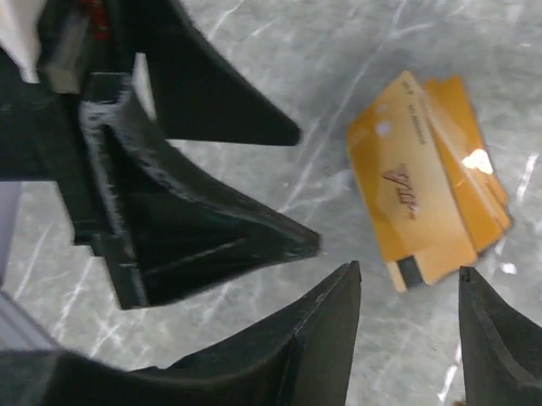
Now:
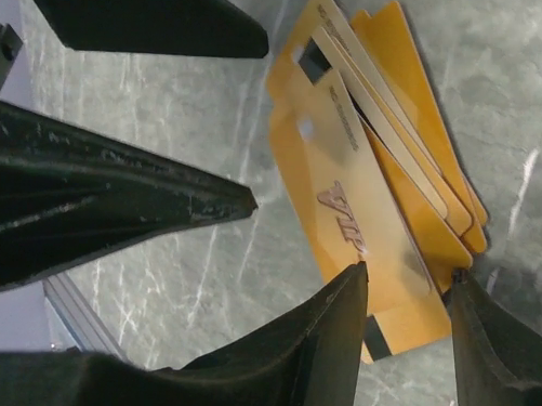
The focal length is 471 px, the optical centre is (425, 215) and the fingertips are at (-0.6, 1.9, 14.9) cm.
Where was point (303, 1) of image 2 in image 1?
[391, 79]
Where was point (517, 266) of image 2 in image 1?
[522, 221]
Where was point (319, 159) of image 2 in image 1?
[390, 149]
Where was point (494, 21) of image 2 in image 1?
[513, 87]
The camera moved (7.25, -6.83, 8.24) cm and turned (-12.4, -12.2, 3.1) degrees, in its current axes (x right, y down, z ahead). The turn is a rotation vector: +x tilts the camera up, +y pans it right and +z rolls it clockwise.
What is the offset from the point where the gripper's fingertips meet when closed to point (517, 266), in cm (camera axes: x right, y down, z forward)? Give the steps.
Same point in image 1: (522, 221)
Lens distortion: small
Corrected for the turn = (522, 221) rotated by (12.4, 12.2, -3.1) degrees = (634, 105)
Disparity in y = 105 - 266 = -161 px
Pixels from centre = 105 - 215 = -110 px
Depth = (focal length * move down - pixels from centre * move ahead) / disparity = (471 * (-6.83) - (-110) * 8.24) / (-161) = (-3216.93 - (-906.4)) / (-161) = -2310.53 / (-161) = 14.4 cm
Right of the camera = (x - centre x) * depth / focal length = (517 - 425) * 14.4 / 471 = 2.8 cm
Down from the camera = (y - centre y) * depth / focal length = (266 - 215) * 14.4 / 471 = 1.6 cm
From the fingertips = (right, down, depth) - fingertips = (2.8, 1.6, 14.4) - (-0.6, 1.9, 14.9) = (3.4, -0.3, -0.5) cm
Between the fingers? maybe
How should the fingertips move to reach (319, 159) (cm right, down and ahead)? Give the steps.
Same point in image 1: (390, 149)
Lens distortion: small
Corrected for the turn = (390, 149) rotated by (12.4, 12.2, -3.1) degrees = (485, 38)
Disparity in x = 485 - 319 = 166 px
Pixels from centre = 485 - 425 = 60 px
Depth = (focal length * move right - pixels from centre * move ahead) / disparity = (471 * 7.25 - 60 * 8.24) / 166 = (3414.75 - 494.4) / 166 = 2920.35 / 166 = 17.6 cm
Right of the camera = (x - centre x) * depth / focal length = (319 - 425) * 17.6 / 471 = -4.0 cm
Down from the camera = (y - centre y) * depth / focal length = (159 - 215) * 17.6 / 471 = -2.1 cm
From the fingertips = (right, down, depth) - fingertips = (-4.0, -2.1, 17.6) - (-0.6, 1.9, 14.9) = (-3.4, -4.0, 2.7) cm
Between the fingers? no
